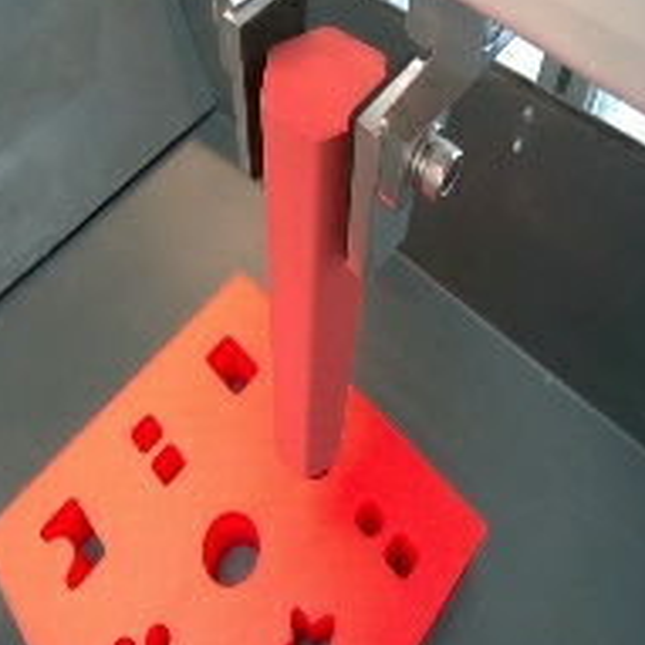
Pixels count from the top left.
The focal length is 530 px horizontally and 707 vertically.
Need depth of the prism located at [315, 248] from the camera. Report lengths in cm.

13.8 cm or so.

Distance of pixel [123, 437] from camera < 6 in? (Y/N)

N

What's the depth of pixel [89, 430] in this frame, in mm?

It's 358 mm away.

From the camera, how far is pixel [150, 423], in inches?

Estimated at 14.4 in.

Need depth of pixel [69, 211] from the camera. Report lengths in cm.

It's roughly 49.8 cm from the lens.

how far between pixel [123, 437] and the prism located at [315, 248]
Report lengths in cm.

Just about 26.7 cm.

